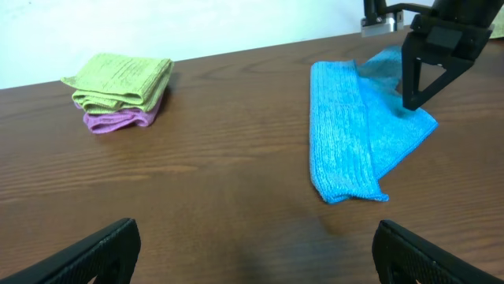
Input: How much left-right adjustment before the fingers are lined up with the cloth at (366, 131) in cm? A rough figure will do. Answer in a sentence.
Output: The horizontal offset in the image from the tool tip to the cloth at (366, 131) is 14 centimetres right.
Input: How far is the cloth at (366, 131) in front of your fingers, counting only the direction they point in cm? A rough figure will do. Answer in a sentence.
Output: The approach-axis offset between the TCP and the cloth at (366, 131) is 23 centimetres.
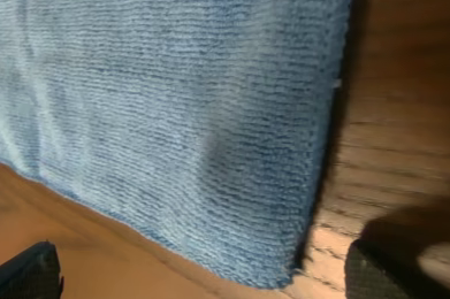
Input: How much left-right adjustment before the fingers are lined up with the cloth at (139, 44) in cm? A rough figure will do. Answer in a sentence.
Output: The horizontal offset in the image from the tool tip to the cloth at (139, 44) is 2 centimetres left.
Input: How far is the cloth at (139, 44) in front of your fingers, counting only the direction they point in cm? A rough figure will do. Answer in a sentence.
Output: The approach-axis offset between the TCP and the cloth at (139, 44) is 6 centimetres.
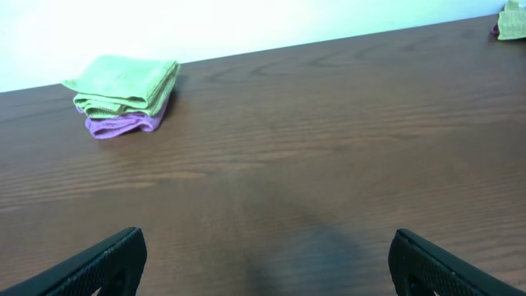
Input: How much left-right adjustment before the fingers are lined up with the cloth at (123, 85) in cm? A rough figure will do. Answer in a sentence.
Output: The horizontal offset in the image from the tool tip to the cloth at (123, 85) is 21 centimetres left.
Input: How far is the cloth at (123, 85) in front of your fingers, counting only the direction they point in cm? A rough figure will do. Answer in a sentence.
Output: The approach-axis offset between the TCP and the cloth at (123, 85) is 32 centimetres.
